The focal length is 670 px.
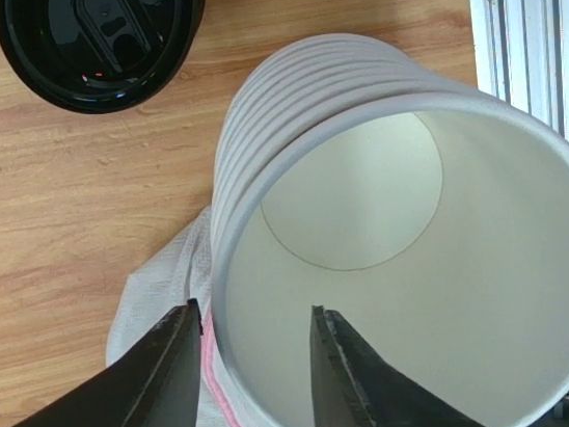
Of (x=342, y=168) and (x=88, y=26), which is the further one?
(x=88, y=26)

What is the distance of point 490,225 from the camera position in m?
0.193

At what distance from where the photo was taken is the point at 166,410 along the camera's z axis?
0.088m

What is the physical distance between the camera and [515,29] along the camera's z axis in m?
0.347

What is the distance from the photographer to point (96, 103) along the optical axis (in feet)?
0.952

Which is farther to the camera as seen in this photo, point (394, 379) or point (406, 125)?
point (406, 125)

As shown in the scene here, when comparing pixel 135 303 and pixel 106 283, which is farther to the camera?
pixel 106 283

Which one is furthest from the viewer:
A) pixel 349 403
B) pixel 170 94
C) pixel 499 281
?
pixel 170 94

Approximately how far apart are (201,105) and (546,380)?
0.806 ft

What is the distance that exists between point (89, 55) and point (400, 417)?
254 mm

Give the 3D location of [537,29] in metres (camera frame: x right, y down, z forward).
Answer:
(0.128, -0.093, 0.348)

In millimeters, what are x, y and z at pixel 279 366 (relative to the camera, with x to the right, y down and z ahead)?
(-1, 39, 169)

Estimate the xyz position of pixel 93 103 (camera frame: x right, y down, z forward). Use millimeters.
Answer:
(-83, -48, 290)

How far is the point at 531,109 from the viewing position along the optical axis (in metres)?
0.362

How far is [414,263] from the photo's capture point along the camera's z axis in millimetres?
222

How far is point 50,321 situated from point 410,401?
0.353 metres

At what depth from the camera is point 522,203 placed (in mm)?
172

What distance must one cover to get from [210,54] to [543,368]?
0.243 metres

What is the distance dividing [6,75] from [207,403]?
0.683 feet

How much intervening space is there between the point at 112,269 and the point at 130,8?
0.157m

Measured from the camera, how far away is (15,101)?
35.3cm

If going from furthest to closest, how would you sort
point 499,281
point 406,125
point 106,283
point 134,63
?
point 106,283 → point 134,63 → point 406,125 → point 499,281

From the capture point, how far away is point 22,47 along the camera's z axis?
0.957 feet
